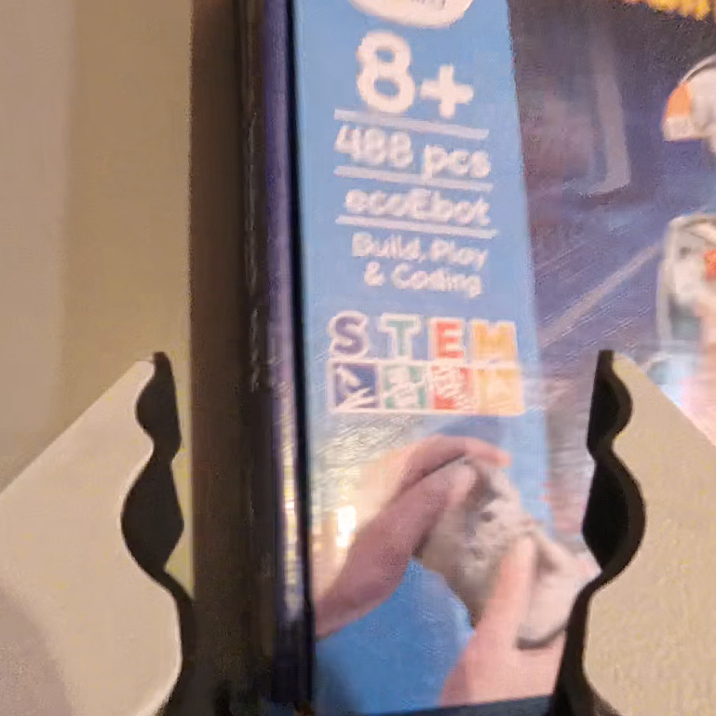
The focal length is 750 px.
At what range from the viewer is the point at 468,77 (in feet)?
0.674

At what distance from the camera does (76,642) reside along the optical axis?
0.243ft

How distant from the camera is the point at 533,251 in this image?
19.6cm

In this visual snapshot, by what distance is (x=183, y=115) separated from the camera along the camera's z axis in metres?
0.243

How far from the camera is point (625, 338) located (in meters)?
0.196

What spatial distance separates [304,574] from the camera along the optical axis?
0.158 m
